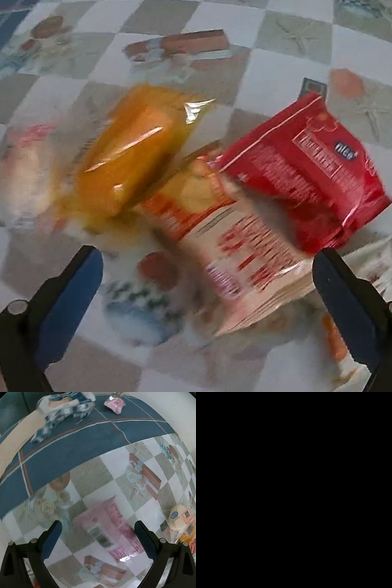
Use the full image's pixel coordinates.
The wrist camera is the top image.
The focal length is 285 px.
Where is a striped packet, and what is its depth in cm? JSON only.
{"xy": [237, 249], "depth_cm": 12.4}
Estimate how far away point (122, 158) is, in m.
0.15
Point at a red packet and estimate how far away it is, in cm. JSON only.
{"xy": [306, 166], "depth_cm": 13.6}
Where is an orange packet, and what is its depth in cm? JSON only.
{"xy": [125, 157], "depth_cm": 14.9}
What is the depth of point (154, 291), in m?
0.16
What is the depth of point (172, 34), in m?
0.24
